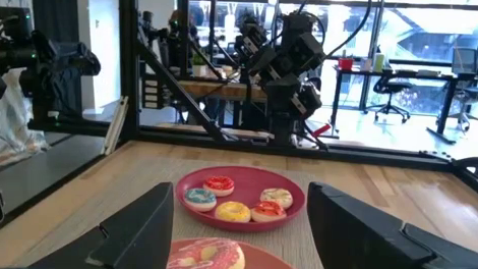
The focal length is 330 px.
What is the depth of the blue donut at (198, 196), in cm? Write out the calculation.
Real size: about 4.7 cm
Opposite edges: (184, 196), (215, 196)
Size in pixels = 215 - 184 = 31 px
Distance from the camera = focal length * real size / size in pixels = 330 * 4.7 / 31 = 50.0 cm
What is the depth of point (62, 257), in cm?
6.0
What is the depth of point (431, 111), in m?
4.18
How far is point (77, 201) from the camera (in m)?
0.51
